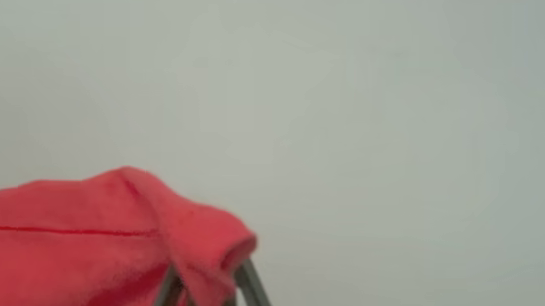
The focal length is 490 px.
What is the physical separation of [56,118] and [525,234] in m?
0.420

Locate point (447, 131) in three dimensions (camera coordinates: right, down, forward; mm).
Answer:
(130, -15, 395)

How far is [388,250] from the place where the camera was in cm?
41.7

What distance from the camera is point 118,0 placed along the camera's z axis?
0.430 m

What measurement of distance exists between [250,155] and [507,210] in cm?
20.5

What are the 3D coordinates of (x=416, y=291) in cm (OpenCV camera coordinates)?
(12.0, 11.6, 41.7)

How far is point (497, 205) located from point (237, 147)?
0.210m

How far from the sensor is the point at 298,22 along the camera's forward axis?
1.364 ft

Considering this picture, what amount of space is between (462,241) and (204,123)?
0.233 meters

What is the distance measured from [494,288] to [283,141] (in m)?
0.207

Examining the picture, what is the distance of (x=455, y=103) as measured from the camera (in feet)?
1.289

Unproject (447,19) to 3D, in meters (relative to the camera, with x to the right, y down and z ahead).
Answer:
(0.136, -0.104, 0.428)

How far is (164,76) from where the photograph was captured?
433mm

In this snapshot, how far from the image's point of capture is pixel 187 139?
43.8 cm

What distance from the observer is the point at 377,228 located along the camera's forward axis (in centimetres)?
41.6

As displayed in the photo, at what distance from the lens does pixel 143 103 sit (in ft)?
1.447

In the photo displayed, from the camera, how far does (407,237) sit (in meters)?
0.412

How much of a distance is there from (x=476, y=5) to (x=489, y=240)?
187 mm
